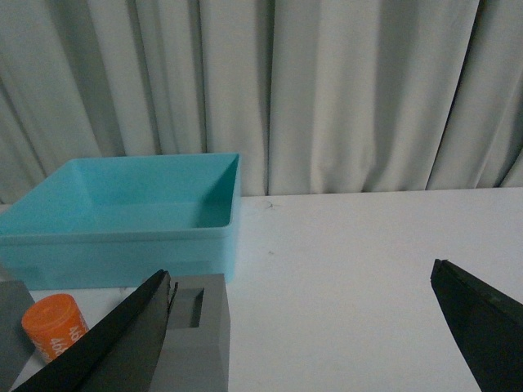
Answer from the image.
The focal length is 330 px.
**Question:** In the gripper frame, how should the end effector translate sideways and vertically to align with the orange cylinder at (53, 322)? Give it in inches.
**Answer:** Left 8in; down 7in.

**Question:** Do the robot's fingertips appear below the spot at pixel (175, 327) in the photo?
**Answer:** No.

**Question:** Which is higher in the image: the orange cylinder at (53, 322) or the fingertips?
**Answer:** The fingertips.

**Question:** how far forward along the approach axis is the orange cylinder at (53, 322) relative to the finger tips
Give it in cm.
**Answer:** 13cm.

